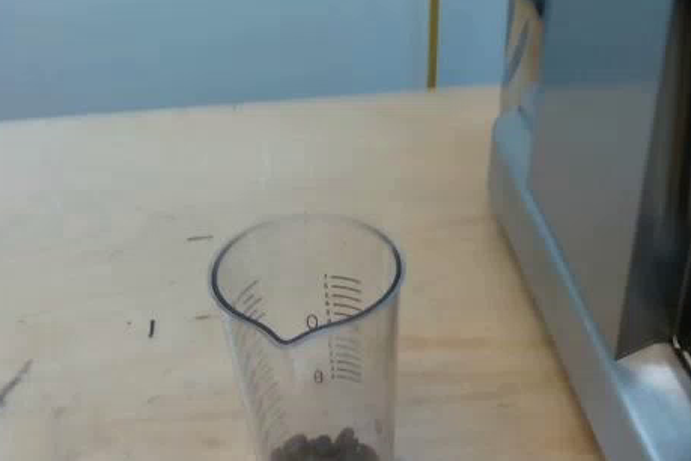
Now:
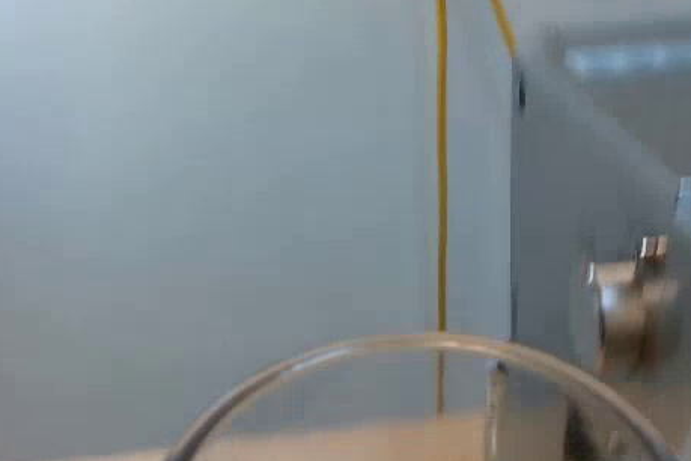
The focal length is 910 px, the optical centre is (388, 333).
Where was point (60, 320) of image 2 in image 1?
out of view
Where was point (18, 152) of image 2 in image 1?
out of view
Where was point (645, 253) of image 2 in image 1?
out of view
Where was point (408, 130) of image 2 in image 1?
out of view
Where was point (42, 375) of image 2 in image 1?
out of view
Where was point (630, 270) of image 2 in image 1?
out of view
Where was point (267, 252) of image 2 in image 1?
out of view
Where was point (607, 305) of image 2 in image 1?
out of view
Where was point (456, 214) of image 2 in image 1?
out of view
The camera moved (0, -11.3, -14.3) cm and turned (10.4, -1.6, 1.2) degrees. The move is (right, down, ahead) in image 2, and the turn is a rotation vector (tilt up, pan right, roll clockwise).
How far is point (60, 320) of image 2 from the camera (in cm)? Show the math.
Same point in image 1: out of view, so can't triangulate
Estimated depth ≈ 108.2 cm
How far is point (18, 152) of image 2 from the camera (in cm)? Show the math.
Same point in image 1: out of view, so can't triangulate
Estimated depth ≈ 98.0 cm
